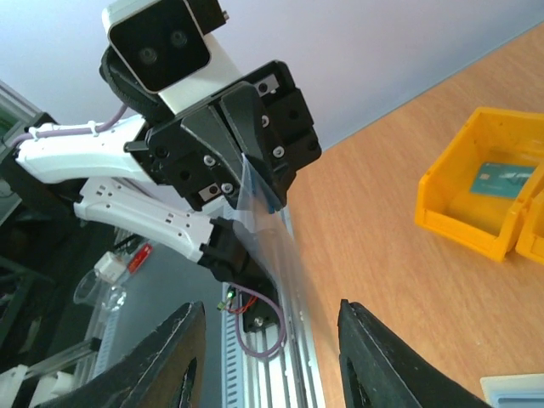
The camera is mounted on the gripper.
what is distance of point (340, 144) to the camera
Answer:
The distance from the camera to point (340, 144) comes out to 28.0 inches.
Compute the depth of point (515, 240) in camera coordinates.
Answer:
Point (515, 240) is at a depth of 14.7 inches.
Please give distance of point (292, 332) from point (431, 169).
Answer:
The distance from point (292, 332) to point (431, 169) is 12.4 inches.
